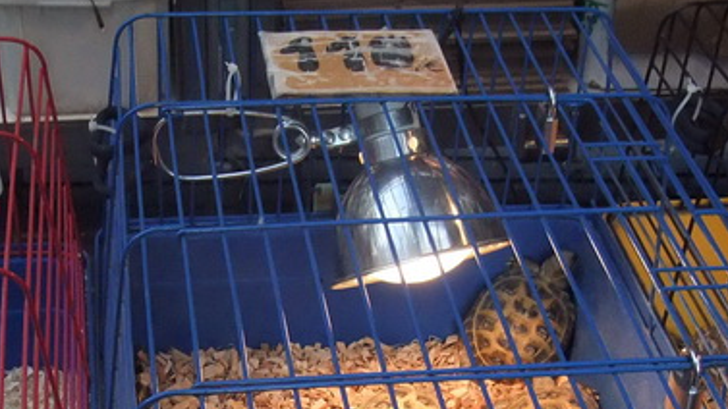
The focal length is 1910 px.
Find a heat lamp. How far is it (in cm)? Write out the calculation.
Pixel: (408, 203)
Opposite edges: (369, 99), (437, 276)
Apparent span = sqrt((437 - 369)**2 + (276 - 99)**2) = 190 px
True span ~ 14.5 cm
Distance = focal length * true span / apparent span = 1910 * 14.5 / 190 = 145.8 cm
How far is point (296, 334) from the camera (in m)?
1.789
